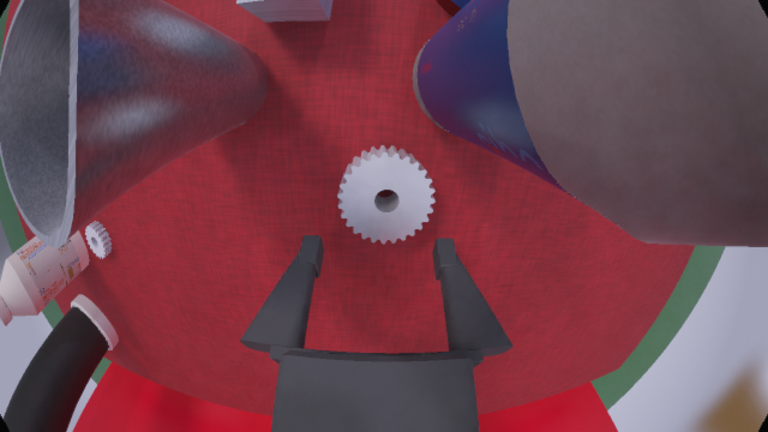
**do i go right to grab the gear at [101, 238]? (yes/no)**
no

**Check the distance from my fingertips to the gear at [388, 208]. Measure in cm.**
That's about 2.2 cm.

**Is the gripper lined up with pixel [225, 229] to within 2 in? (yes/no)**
no

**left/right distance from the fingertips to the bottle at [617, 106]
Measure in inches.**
Around 1.1 in right.

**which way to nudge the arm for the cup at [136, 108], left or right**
Left.

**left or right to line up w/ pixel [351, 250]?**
Left, as far as I can tell.

